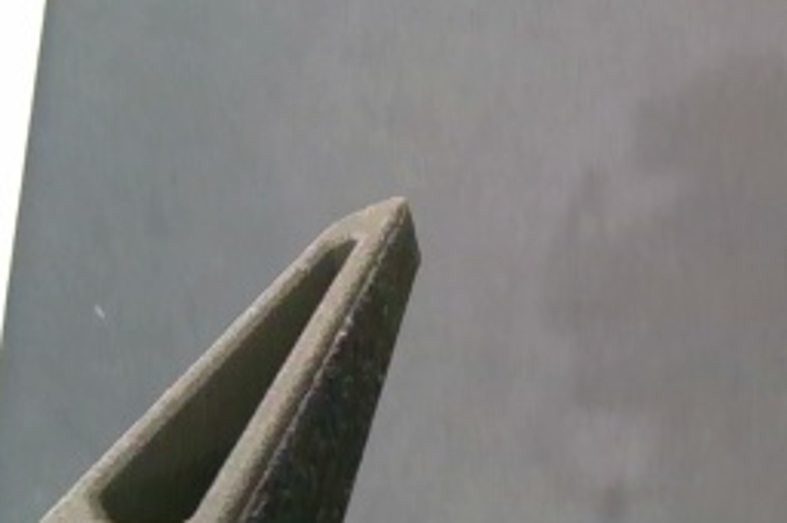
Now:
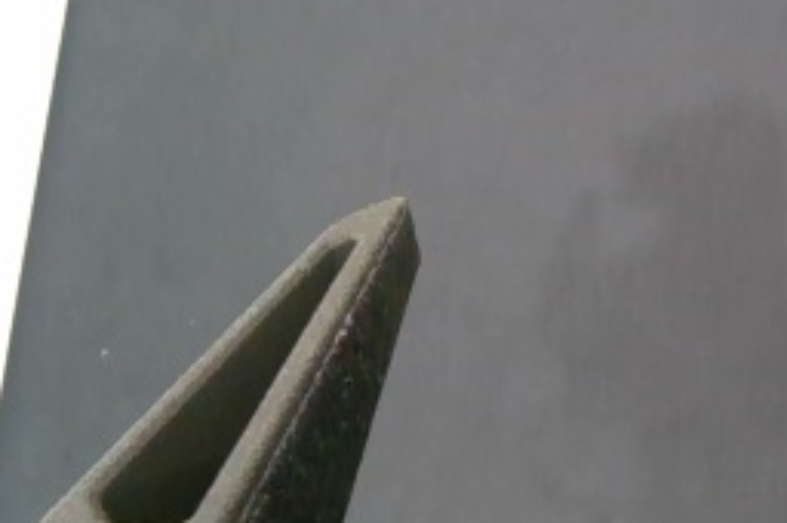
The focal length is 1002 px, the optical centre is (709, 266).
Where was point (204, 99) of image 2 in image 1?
[192, 49]
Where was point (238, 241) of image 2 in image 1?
[232, 194]
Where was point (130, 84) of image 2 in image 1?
[116, 36]
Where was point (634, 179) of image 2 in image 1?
[639, 116]
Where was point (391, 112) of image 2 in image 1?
[385, 55]
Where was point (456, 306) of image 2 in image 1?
[458, 253]
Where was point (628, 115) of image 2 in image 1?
[631, 49]
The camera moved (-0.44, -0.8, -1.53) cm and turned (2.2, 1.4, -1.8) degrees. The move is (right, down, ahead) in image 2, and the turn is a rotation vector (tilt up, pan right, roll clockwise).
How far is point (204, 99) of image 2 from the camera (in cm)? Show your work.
Match in image 1: (192, 49)
Lens distortion: small
With the camera's turn undone = (192, 49) rotated by (-2.2, -1.4, 1.8) degrees = (171, 70)
Shift in x = 171 - 204 = -33 px
Pixels from centre = 171 - 709 = -538 px
Depth = (focal length * move right - pixels from centre * move ahead) / shift = (1002 * (-0.44) - (-538) * (-1.53)) / (-33) = (-440.88 - 823.14) / (-33) = -1264.02 / (-33) = 38.3 cm
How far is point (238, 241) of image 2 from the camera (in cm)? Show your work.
Match in image 1: (232, 194)
Lens distortion: small
With the camera's turn undone = (232, 194) rotated by (-2.2, -1.4, 1.8) degrees = (205, 216)
Shift in x = 205 - 238 = -33 px
Pixels from centre = 205 - 709 = -504 px
Depth = (focal length * move right - pixels from centre * move ahead) / shift = (1002 * (-0.44) - (-504) * (-1.53)) / (-33) = (-440.88 - 771.12) / (-33) = -1212 / (-33) = 36.7 cm
